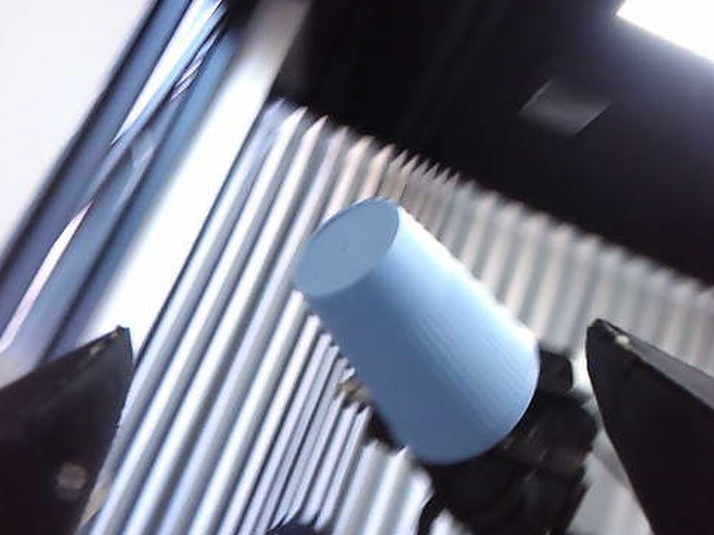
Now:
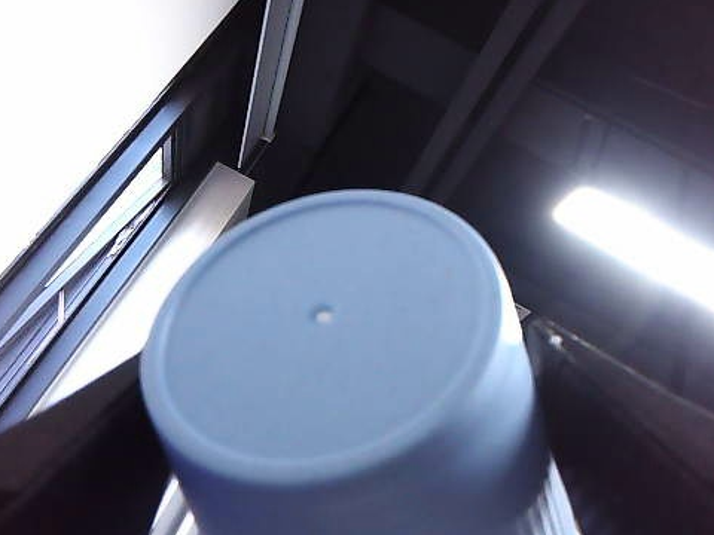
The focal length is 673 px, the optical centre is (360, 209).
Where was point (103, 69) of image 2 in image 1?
out of view
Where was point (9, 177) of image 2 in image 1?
[61, 35]
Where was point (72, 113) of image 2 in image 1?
out of view
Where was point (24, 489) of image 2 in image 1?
on the gripper
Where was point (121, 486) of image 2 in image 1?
on the gripper
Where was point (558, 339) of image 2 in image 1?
on the gripper
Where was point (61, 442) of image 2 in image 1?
on the gripper
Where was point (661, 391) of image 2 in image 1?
on the gripper
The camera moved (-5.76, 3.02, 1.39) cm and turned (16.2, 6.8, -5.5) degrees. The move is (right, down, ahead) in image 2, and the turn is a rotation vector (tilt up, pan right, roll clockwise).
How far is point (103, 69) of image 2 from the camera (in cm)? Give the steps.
Match in image 1: out of view, so can't triangulate
Estimated depth ~ 135.2 cm
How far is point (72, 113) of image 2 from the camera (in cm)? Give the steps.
Match in image 1: out of view, so can't triangulate
Estimated depth ~ 133.6 cm
